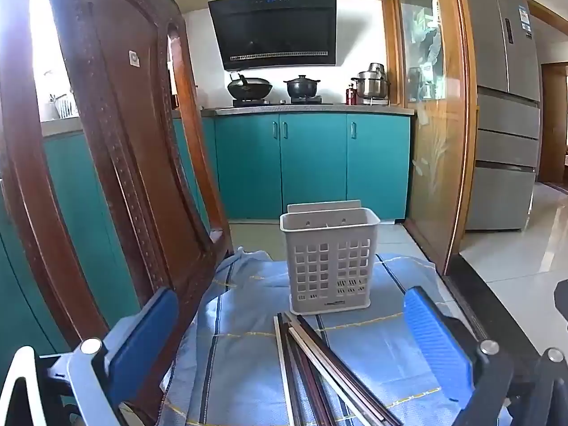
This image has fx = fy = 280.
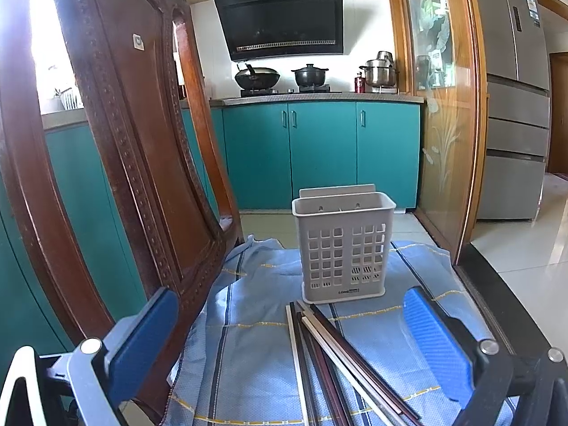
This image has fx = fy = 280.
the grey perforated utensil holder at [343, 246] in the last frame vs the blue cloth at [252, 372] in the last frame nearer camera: the blue cloth
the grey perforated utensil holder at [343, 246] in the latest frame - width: 0.132 metres
